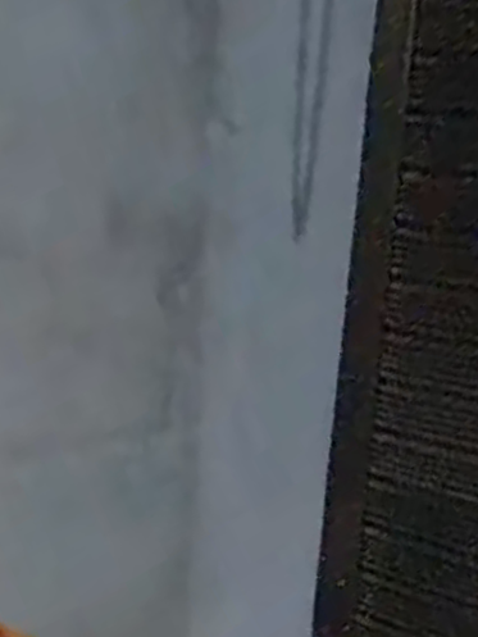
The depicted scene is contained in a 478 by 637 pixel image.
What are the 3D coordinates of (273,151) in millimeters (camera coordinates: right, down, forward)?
(51, -242, 1418)

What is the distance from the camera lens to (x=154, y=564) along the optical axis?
1.334m

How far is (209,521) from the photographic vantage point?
4.655ft

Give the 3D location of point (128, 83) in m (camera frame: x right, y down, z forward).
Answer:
(-0.134, -0.278, 1.163)

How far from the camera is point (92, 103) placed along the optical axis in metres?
1.135

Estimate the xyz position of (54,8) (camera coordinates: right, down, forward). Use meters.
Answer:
(-0.207, -0.340, 1.083)

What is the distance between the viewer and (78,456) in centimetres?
121.7

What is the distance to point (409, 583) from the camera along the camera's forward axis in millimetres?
1431

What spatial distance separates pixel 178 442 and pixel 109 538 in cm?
17.6

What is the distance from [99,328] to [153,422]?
17.8 cm

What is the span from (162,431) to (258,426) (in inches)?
8.45

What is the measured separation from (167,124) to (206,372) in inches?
13.92

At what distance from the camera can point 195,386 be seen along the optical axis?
1338 mm

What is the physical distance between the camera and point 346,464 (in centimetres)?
154.7

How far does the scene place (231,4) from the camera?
1.383 meters

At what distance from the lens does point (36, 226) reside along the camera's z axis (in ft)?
3.672
